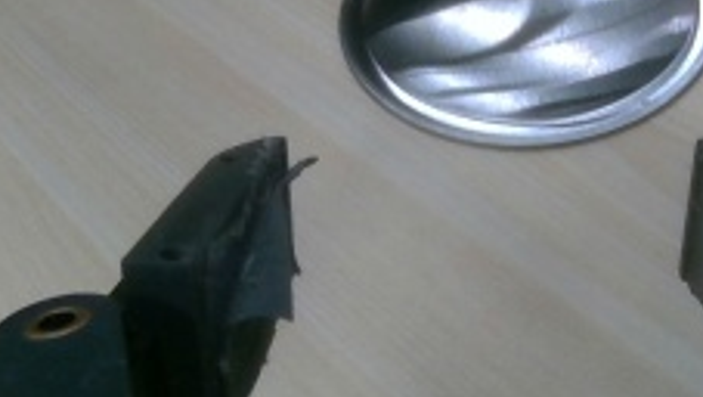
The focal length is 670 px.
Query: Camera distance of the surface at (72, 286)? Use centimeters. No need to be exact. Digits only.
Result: 23
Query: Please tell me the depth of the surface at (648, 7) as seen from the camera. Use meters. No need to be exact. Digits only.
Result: 0.24
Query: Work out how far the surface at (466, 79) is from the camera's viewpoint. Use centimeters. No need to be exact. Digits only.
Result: 24
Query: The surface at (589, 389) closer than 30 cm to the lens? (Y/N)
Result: Y
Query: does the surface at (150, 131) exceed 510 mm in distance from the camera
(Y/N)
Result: N
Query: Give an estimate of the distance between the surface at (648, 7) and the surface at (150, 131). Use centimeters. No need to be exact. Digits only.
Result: 19
